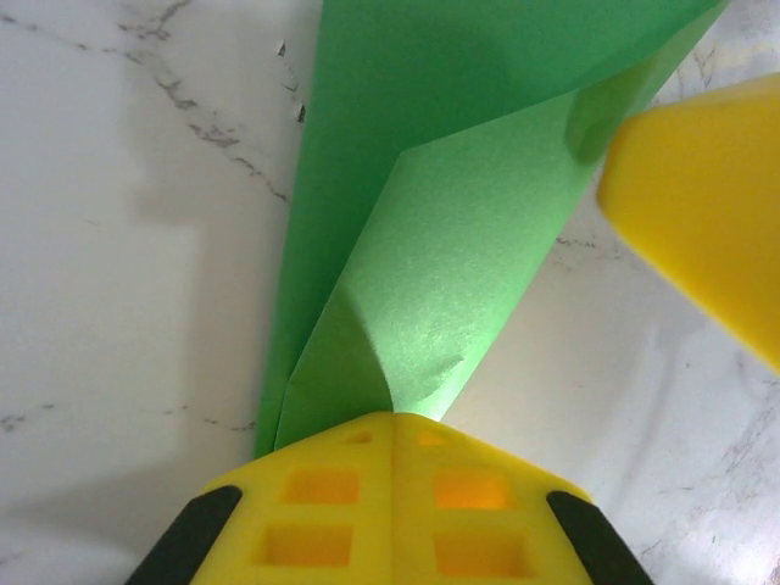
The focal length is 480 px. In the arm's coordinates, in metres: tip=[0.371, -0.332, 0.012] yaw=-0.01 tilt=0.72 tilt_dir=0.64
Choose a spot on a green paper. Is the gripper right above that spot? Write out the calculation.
Green paper: at (464, 116)
Going straight down, the gripper lands at: (392, 438)
Offset right in the picture ≈ 0.012 m
Offset up in the picture ≈ 0.063 m
Picture right, in the arm's axes = (cos(yaw), sin(yaw)) = (cos(-0.01), sin(-0.01)) = (1.000, -0.010)
Picture up, in the arm's axes = (-sin(yaw), cos(yaw)) = (0.010, 1.000)
Move = offset right × picture right + offset up × picture up = 0.012 × (1.000, -0.010) + 0.063 × (0.010, 1.000) = (0.013, 0.063) m
Goal = tip + move = (0.371, -0.332) + (0.013, 0.063) = (0.384, -0.269) m
Distance to move = √(0.013² + 0.063²) = 0.064 m
Lined up (within 0.02 m)? 0.064 ≥ 0.02, so no
